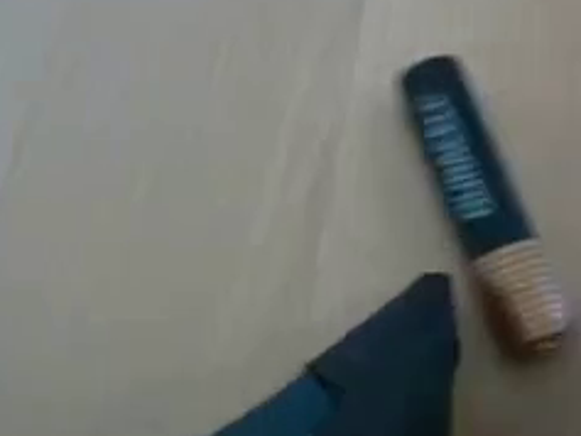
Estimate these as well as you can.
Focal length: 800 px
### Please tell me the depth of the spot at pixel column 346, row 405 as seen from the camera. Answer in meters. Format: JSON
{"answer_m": 0.068}

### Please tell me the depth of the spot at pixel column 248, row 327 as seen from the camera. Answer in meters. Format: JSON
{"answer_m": 0.093}

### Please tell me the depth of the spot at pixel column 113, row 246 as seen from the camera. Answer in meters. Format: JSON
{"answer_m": 0.098}

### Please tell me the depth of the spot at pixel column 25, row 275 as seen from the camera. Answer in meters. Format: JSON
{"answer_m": 0.099}

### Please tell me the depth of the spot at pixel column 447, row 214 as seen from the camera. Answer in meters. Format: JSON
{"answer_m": 0.094}

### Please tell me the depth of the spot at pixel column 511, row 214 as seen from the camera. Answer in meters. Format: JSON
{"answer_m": 0.087}

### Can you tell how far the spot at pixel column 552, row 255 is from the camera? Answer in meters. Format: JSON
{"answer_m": 0.089}

